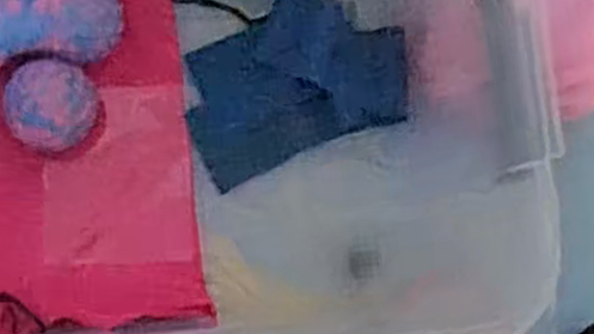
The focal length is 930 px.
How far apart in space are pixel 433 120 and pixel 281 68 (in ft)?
0.45

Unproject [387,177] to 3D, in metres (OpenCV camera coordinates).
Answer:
(0.074, 0.009, 0.751)

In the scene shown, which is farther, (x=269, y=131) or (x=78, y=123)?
(x=269, y=131)

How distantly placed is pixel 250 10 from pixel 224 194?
0.508ft

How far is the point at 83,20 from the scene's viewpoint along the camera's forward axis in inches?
27.92

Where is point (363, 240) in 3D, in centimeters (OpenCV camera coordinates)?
(5.5, 5.9, 75.8)

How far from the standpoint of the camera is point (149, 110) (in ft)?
2.47

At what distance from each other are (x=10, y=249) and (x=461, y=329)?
1.104ft

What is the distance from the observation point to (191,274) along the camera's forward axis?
733 millimetres

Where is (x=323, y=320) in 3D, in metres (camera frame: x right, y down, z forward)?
(0.020, 0.119, 0.721)

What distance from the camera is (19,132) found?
681 millimetres

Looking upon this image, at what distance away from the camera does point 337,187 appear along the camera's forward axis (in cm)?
76.7

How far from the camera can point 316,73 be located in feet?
2.53

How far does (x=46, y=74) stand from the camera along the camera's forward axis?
2.283 ft

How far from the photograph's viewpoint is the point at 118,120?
74.3 centimetres

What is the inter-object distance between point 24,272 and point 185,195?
0.14m

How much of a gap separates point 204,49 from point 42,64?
140 millimetres

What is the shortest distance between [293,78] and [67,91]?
0.610 feet

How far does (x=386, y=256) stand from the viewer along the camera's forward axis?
2.457 feet
